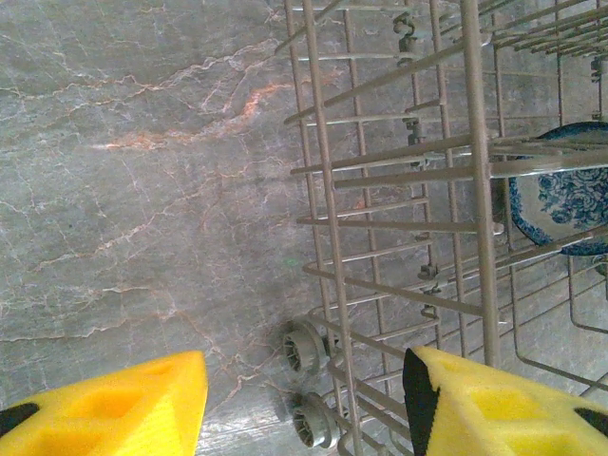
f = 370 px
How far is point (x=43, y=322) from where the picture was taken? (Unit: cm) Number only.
19.1

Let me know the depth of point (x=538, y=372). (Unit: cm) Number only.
43.4

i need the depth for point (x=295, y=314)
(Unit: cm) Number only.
26.8

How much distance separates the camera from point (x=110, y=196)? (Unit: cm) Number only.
20.6

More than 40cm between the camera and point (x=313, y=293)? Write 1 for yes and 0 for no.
0

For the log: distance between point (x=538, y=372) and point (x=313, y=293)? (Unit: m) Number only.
0.337

